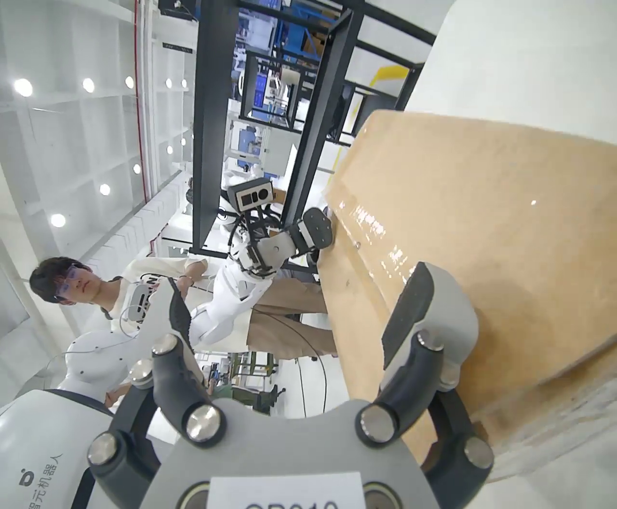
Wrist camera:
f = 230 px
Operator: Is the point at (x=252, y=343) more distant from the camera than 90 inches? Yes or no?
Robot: No.
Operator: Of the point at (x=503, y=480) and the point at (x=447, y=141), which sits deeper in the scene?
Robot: The point at (x=503, y=480).
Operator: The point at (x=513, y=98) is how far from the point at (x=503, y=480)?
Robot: Approximately 17.0 inches.
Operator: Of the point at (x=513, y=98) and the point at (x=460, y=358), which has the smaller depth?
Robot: The point at (x=460, y=358).
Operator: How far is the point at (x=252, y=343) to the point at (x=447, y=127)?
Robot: Approximately 37.7 inches.
